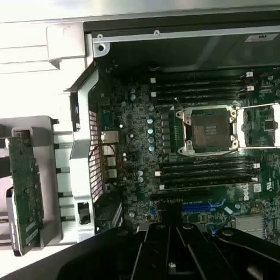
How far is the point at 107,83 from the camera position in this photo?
27.8 centimetres

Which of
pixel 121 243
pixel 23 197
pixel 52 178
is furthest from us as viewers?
pixel 52 178

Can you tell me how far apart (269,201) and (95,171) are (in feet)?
0.888

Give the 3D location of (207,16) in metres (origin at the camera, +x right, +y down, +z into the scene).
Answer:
(0.060, -0.109, 0.199)

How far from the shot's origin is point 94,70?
0.722 feet

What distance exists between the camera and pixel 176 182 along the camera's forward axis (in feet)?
1.144

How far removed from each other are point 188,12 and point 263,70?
0.151 m

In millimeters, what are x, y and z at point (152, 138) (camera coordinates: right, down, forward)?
(19, -2, 348)

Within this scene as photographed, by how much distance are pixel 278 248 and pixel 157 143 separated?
271mm

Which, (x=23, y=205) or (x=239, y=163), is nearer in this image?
(x=23, y=205)

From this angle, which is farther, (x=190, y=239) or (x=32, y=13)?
(x=32, y=13)

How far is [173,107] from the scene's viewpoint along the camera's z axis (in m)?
0.351

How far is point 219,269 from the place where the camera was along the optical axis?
2.76 inches

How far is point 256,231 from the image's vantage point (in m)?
0.343

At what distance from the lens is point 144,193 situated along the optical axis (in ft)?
1.167

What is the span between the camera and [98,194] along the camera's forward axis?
292 mm

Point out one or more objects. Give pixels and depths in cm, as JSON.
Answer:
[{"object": "motherboard", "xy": [144, 134], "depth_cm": 35.4}, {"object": "gpu", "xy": [25, 193], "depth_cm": 32.1}]

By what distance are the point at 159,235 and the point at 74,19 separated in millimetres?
380
